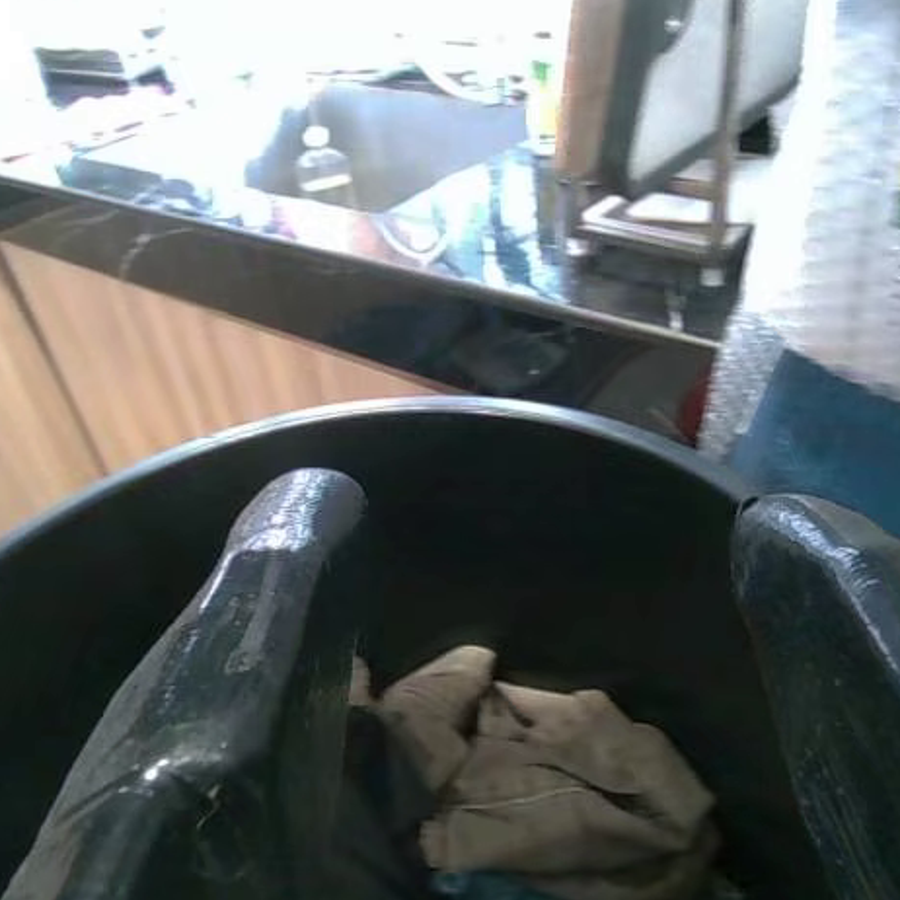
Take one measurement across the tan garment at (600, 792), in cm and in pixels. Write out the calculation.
Physical span ≈ 12.6 cm
Opposite edges: (408, 746), (705, 817)
Span in the image = √((705 - 408)² + (817 - 746)²) = 305 px
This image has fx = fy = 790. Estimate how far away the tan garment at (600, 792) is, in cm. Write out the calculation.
Distance from the camera = focal length × physical span / span in the image = 790 × 12.6 / 305 = 32.6 cm
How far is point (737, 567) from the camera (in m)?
0.104
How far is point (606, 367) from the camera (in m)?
0.534
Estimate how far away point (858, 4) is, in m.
0.237
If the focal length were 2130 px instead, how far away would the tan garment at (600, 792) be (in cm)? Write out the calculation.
Distance from the camera = focal length × physical span / span in the image = 2130 × 12.6 / 305 = 88.0 cm
